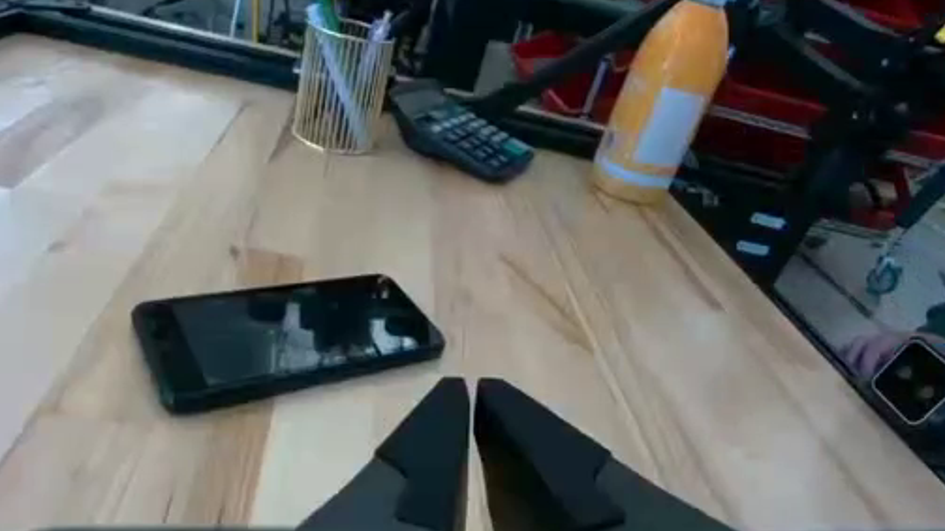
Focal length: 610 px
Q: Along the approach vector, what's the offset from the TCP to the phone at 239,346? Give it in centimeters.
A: 17.8
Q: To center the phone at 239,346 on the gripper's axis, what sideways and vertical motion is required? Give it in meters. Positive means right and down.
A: -0.100, 0.070
